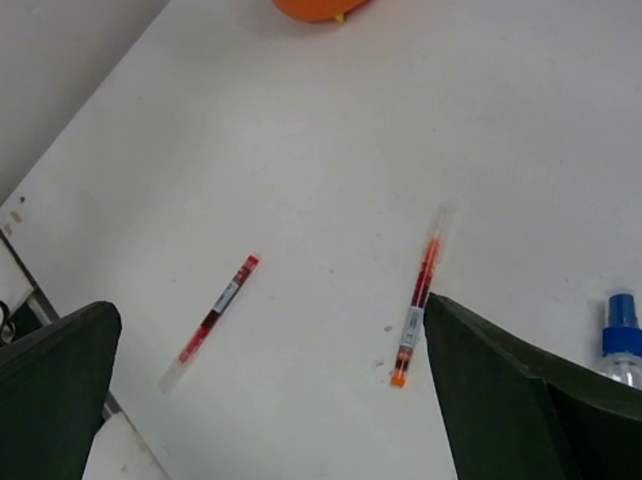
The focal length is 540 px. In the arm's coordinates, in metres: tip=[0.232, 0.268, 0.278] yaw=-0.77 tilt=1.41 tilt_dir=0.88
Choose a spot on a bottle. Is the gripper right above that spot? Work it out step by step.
Bottle: at (622, 362)
Where the gripper would land: (458, 441)
Gap right in the image ~ 0.103 m
Gap up in the image ~ 0.030 m
Image right, in the arm's axes = (cos(yaw), sin(yaw)) = (cos(-0.77), sin(-0.77)) = (0.718, -0.696)
Image up, in the arm's axes = (-sin(yaw), cos(yaw)) = (0.696, 0.718)
Move = gap right * image right + gap up * image up = 0.103 * (0.718, -0.696) + 0.030 * (0.696, 0.718) = (0.095, -0.050) m
Goal = tip + move = (0.232, 0.268) + (0.095, -0.050) = (0.327, 0.218) m
Distance to move = sqrt(0.095**2 + (-0.050)**2) = 0.107 m
Lined up (within 0.02 m)? 0.107 >= 0.02, so no
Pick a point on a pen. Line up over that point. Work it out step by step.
Pen: at (185, 358)
Where the gripper would land: (458, 441)
Gap right in the image ~ -0.223 m
Gap up in the image ~ 0.088 m
Image right, in the arm's axes = (cos(yaw), sin(yaw)) = (cos(-0.77), sin(-0.77)) = (0.718, -0.696)
Image up, in the arm's axes = (-sin(yaw), cos(yaw)) = (0.696, 0.718)
Move = gap right * image right + gap up * image up = -0.223 * (0.718, -0.696) + 0.088 * (0.696, 0.718) = (-0.099, 0.218) m
Goal = tip + move = (0.232, 0.268) + (-0.099, 0.218) = (0.133, 0.486) m
Distance to move = sqrt((-0.099)**2 + 0.218**2) = 0.239 m
Lined up to begin with (within 0.02 m)? 0.239 >= 0.02, so no
